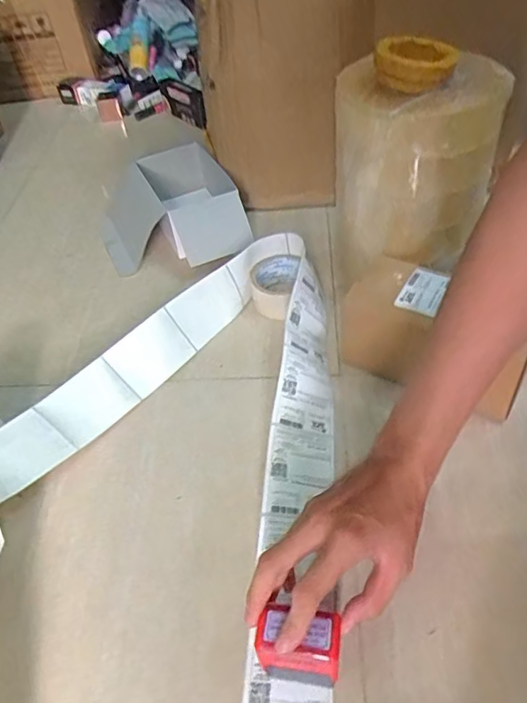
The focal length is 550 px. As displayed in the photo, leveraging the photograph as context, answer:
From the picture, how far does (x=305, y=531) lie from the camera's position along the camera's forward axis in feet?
1.397

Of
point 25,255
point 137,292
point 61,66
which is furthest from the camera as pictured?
point 61,66

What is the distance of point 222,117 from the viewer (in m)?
0.842

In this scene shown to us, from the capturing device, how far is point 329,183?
3.073ft

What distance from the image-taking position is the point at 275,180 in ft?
3.039

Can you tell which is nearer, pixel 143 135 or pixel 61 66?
pixel 143 135

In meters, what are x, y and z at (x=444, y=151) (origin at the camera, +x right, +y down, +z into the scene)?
(0.189, -0.209, 0.574)

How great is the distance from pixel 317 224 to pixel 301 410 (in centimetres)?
45.0

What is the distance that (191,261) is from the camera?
903 mm

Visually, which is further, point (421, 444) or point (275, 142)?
point (275, 142)

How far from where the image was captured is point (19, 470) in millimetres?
575

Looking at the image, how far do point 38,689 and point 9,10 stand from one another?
137.7cm

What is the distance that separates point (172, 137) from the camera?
1.302 m

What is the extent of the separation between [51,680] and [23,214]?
816mm

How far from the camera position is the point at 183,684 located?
0.479 metres

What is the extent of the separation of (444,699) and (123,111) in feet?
4.322

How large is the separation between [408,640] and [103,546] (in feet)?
1.021

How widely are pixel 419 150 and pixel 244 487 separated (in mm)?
407

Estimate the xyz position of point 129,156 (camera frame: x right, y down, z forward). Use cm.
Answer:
(-31.3, -45.6, 129.2)

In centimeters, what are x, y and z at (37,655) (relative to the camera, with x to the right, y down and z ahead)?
(-20.8, 28.0, 50.8)

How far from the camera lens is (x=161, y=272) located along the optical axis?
864 millimetres

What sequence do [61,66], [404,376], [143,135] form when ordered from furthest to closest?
[61,66]
[143,135]
[404,376]

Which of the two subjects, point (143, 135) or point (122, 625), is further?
point (143, 135)
